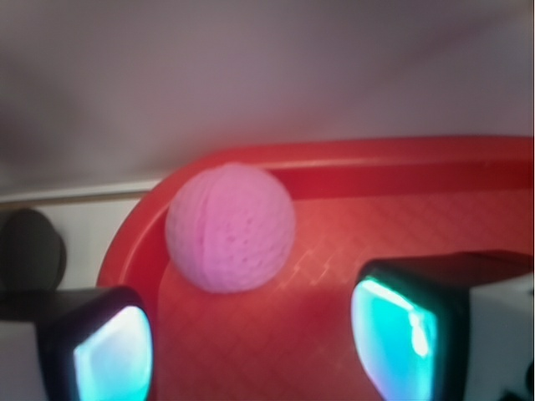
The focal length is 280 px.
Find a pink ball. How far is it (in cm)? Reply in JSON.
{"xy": [231, 221], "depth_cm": 7.1}
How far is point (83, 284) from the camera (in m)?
0.113
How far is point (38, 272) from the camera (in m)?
0.097
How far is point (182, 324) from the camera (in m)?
0.098
